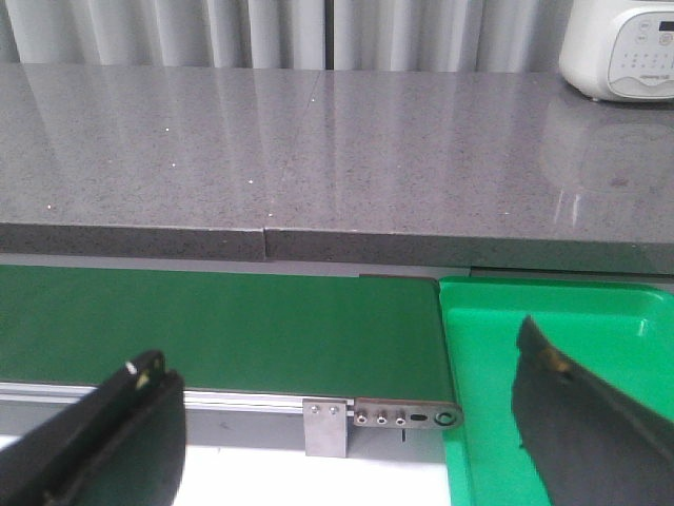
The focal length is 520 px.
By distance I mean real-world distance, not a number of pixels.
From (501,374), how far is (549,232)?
0.511 ft

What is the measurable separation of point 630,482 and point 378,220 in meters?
0.49

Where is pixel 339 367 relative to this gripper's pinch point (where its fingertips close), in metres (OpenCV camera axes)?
(0.002, 0.071, 0.304)

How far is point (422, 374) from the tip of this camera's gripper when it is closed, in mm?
314

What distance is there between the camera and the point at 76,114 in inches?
33.52

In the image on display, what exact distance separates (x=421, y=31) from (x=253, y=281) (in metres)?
0.77

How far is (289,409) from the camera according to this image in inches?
15.66

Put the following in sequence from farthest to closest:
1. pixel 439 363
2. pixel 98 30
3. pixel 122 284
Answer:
pixel 98 30 > pixel 122 284 > pixel 439 363

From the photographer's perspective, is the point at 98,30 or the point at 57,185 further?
the point at 98,30

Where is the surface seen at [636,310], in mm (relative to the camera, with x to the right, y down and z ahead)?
(325, 75, 561)

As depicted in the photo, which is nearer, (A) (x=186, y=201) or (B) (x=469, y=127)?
(A) (x=186, y=201)

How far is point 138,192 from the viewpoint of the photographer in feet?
2.04

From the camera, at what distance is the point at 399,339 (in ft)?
1.46

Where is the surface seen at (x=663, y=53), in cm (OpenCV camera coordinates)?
(50.6, -28.7, 80.0)

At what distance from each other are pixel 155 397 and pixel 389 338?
0.36m

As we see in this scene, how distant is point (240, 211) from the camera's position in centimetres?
58.1

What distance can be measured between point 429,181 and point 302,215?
0.567 feet

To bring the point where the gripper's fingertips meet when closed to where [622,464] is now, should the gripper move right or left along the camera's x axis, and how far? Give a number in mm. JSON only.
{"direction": "right", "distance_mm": 39}

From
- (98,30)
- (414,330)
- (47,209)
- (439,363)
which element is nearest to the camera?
(439,363)

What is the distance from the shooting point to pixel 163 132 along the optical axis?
0.78 metres

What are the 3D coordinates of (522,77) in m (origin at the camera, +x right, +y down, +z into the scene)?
(0.376, -0.324, 1.039)

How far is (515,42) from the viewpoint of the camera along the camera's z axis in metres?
1.05

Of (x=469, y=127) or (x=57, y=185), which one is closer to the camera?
(x=57, y=185)

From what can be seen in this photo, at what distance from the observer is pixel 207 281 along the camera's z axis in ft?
1.67

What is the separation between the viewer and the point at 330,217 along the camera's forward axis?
1.868ft

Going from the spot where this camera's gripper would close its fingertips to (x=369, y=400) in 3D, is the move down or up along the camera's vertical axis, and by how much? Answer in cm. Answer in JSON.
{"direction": "down", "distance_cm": 8.8}

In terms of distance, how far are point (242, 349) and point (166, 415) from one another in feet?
1.10
